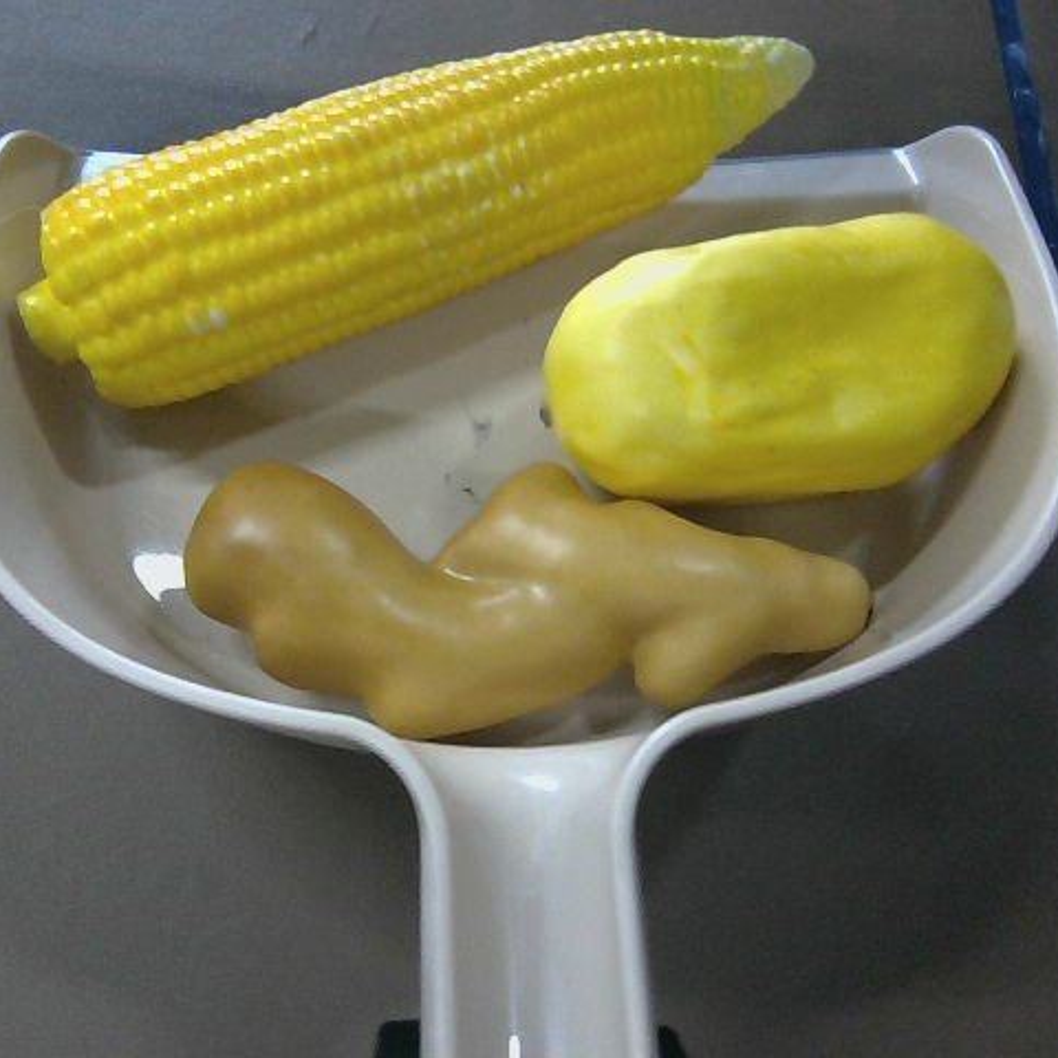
1. Does a 0.1 metres opening suffice to grasp the corn near x=258, y=243 across its width?
Yes.
2. real length of the corn near x=258, y=243 in m?
0.186
3. the depth at the glossy dustpan near x=76, y=494 in m?
0.209
4. What's the distance to the ginger near x=560, y=589 from the camera position in m?
0.184
5. Depth of the corn near x=258, y=243 from the viewer in m?
0.202
